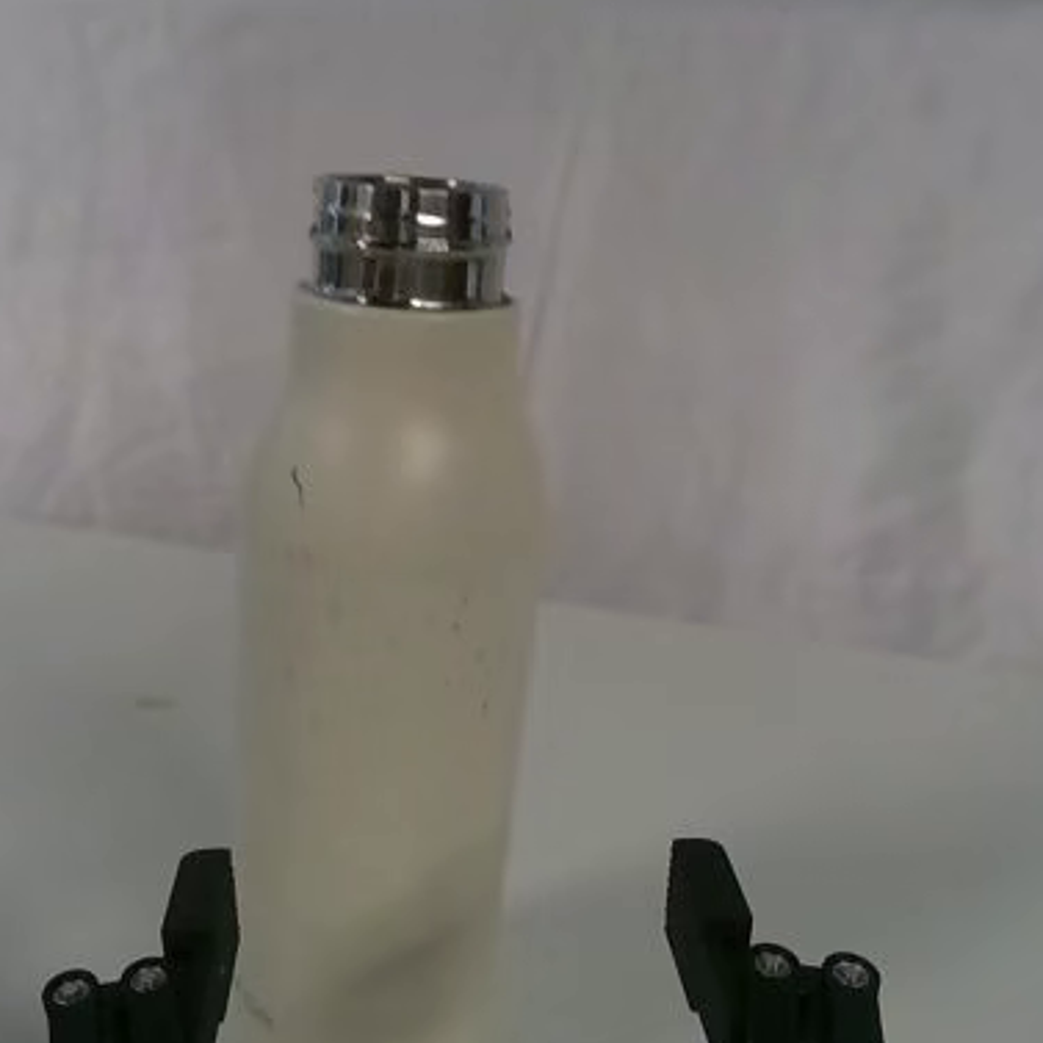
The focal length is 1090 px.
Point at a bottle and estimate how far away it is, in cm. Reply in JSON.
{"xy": [391, 538], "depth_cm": 20.2}
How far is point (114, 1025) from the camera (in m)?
0.146
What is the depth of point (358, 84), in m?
0.569
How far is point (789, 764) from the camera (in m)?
0.443
